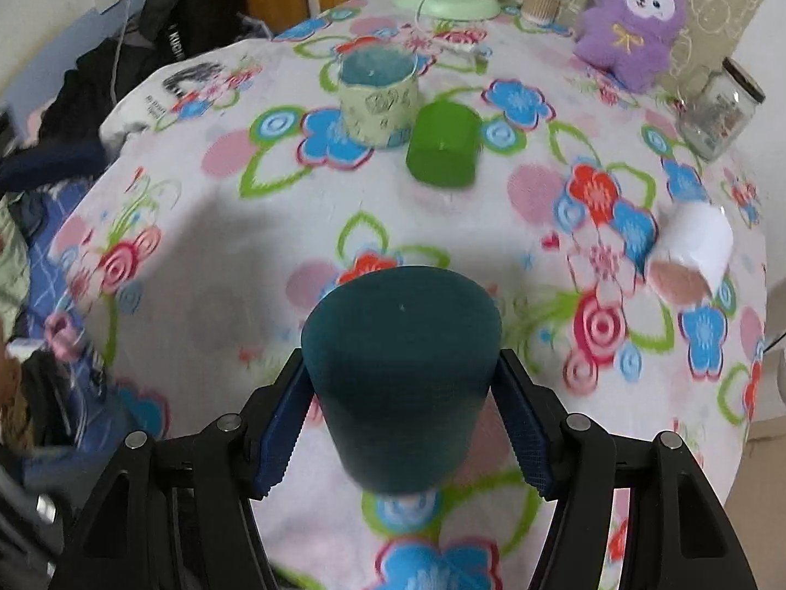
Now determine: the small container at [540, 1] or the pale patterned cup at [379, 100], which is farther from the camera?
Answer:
the small container
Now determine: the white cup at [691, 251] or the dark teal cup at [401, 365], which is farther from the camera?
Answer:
the white cup
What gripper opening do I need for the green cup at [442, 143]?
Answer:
1.9 inches
